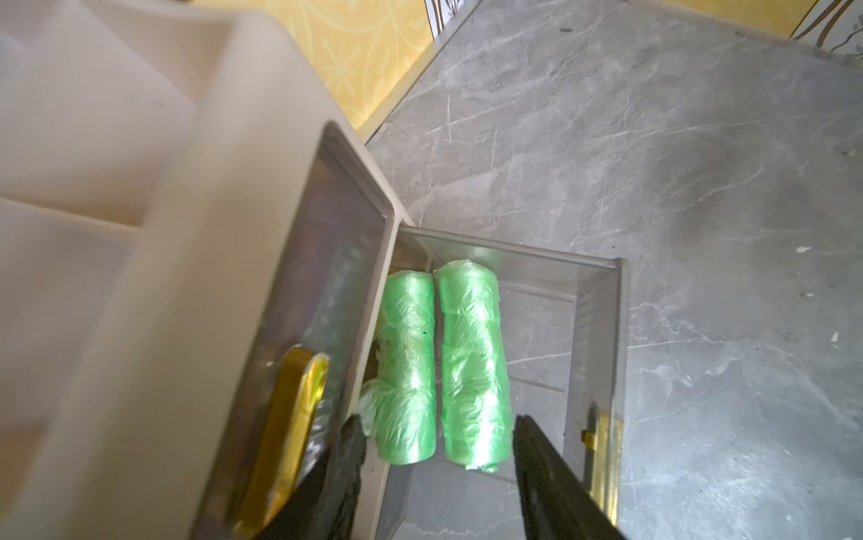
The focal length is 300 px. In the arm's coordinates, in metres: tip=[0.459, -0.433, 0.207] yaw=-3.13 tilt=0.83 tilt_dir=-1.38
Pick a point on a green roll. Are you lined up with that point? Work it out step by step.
Green roll: pixel (478, 411)
Spot straight below the gripper: (462, 409)
Offset right in the image ≈ 0.009 m
Offset up in the image ≈ 0.000 m
Image right, in the arm's axes = (cos(yaw), sin(yaw)) = (cos(-3.13), sin(-3.13)) = (-1.000, -0.012)
Image up, in the arm's axes = (-sin(yaw), cos(yaw)) = (0.012, -1.000)
Move = offset right * image right + offset up * image up = 0.009 * (-1.000, -0.012) + 0.000 * (0.012, -1.000) = (-0.009, 0.000) m
Goal = tip + move = (0.459, -0.433) + (-0.009, 0.000) = (0.450, -0.433) m
Distance to move = sqrt((-0.009)^2 + 0.000^2) = 0.009 m
Lined up (within 0.02 m)? 0.009 < 0.02, so yes
